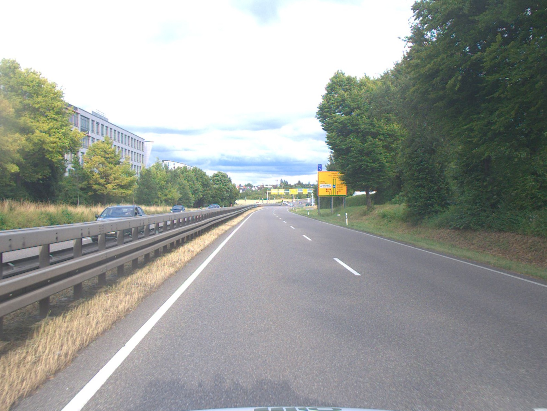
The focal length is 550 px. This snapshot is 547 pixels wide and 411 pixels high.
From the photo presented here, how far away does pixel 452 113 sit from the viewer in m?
25.4

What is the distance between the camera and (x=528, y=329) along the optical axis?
7.03 metres

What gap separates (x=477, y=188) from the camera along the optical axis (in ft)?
90.2

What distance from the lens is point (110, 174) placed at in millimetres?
78319

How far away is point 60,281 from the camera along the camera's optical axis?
22.2 feet

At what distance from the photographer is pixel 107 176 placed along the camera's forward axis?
7944 cm

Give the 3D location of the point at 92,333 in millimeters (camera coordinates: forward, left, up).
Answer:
(6217, 2045, -1372)

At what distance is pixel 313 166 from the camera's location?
76.0 m

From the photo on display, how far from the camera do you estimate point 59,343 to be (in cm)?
575

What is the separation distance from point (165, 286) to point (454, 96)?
1719cm

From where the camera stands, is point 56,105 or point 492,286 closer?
point 492,286

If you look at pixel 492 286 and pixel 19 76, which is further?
pixel 19 76

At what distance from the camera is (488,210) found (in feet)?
84.8

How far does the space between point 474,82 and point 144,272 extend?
18.2m

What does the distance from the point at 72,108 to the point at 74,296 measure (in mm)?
46647

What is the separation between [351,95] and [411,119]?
756 inches

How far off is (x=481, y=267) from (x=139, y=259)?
8.47 metres

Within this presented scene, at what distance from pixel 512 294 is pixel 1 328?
8.13m

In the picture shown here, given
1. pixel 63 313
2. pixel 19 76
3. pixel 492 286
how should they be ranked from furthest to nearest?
pixel 19 76, pixel 492 286, pixel 63 313

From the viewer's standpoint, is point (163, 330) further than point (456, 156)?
No

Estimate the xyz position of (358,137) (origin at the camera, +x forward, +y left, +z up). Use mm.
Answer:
(52001, -8034, 6075)

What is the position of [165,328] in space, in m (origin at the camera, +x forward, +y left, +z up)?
(6.82, 1.33, -1.45)

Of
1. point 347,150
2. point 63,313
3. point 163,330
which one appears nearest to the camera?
point 163,330
